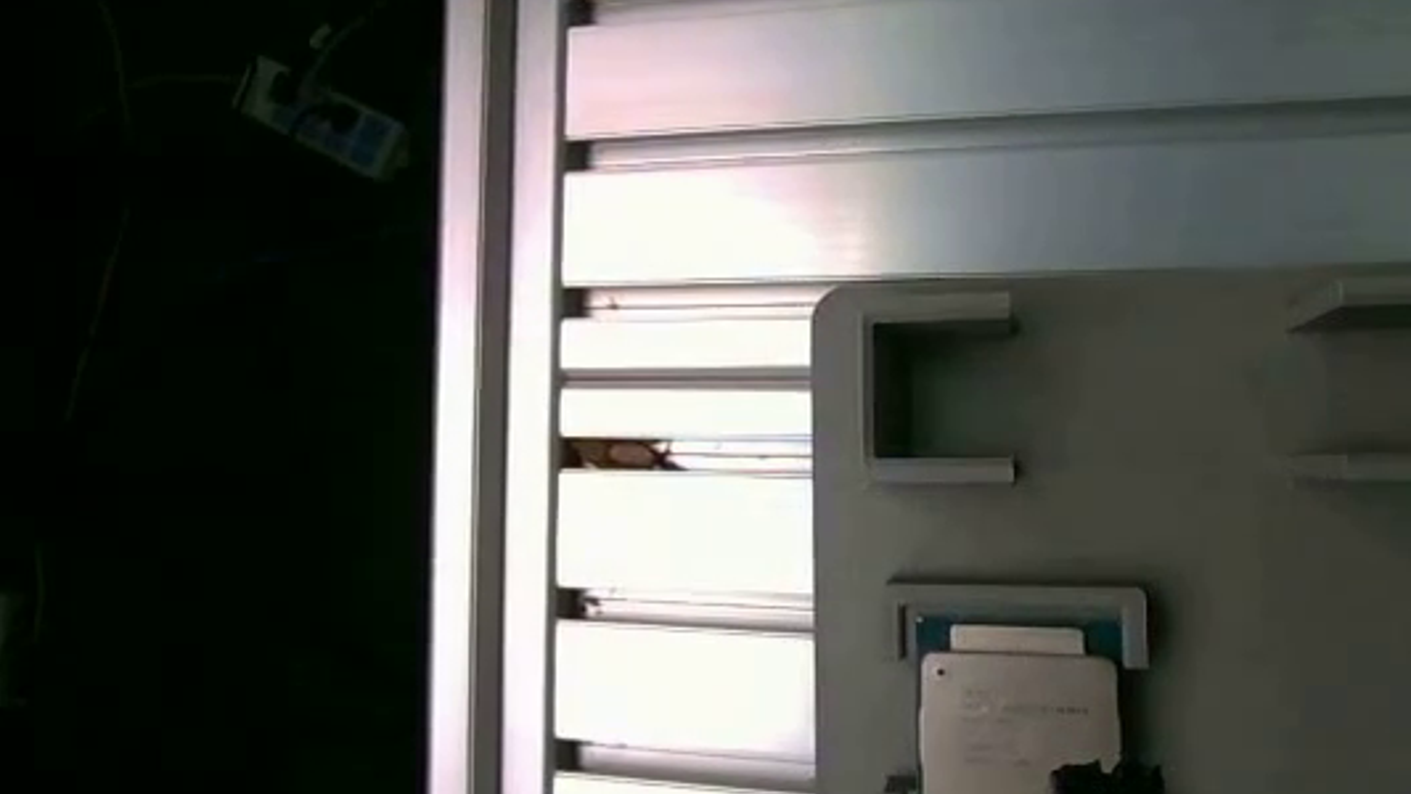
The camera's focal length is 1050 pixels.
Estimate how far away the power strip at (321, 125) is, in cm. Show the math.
Physical size ~ 8.4 cm
Endpoints: (310, 150), (337, 93)
Size in the image = sqrt((337 - 310)**2 + (150 - 93)**2) = 63 px
Distance = focal length * physical size / size in the image = 1050 * 8.4 / 63 = 140.0 cm
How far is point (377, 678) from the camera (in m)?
1.313
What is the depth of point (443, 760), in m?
0.269
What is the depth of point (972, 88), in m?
0.249
